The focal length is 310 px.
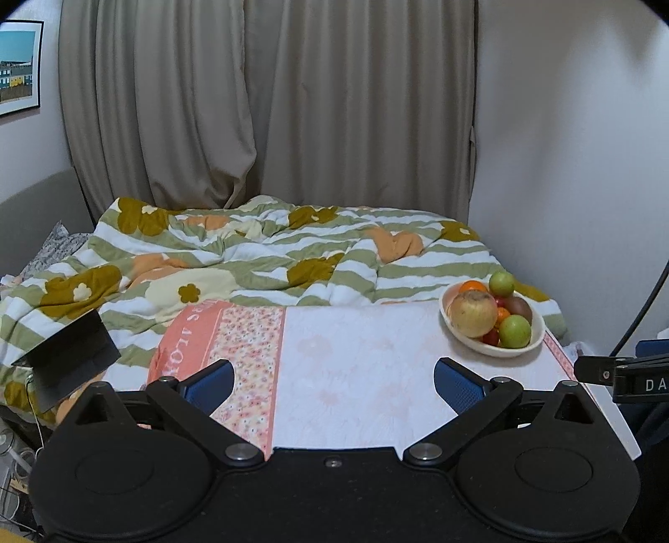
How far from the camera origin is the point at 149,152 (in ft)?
3.946

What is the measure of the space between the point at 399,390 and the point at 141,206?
1.190 m

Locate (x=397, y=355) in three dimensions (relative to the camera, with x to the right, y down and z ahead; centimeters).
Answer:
(9.2, 9.4, 44.6)

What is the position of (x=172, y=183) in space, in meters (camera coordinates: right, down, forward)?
(-0.788, -0.523, 1.314)

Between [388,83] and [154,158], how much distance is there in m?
1.175

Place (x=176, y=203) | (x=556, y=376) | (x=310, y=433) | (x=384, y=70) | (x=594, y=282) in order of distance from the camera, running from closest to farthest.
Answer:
(x=310, y=433), (x=556, y=376), (x=594, y=282), (x=384, y=70), (x=176, y=203)

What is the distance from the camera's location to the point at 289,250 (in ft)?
3.568

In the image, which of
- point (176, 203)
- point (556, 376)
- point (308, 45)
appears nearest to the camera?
point (556, 376)

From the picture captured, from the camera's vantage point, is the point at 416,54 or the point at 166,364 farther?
the point at 416,54

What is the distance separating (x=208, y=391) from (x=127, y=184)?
167.5 cm

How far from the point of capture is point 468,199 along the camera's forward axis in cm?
147.7

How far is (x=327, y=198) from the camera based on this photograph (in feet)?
5.215

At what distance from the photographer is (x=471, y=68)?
112.8cm

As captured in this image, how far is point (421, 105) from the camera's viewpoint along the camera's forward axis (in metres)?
1.327

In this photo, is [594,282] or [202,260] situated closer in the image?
[594,282]

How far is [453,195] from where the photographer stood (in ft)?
5.075

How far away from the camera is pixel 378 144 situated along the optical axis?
1426 millimetres

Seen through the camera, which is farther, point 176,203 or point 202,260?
point 176,203

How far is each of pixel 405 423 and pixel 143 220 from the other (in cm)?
114.8

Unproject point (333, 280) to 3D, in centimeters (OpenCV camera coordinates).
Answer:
(-0.1, -2.9, 85.4)

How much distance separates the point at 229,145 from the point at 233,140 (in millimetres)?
28

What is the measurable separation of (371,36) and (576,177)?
1.061m

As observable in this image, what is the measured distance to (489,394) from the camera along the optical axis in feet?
0.283
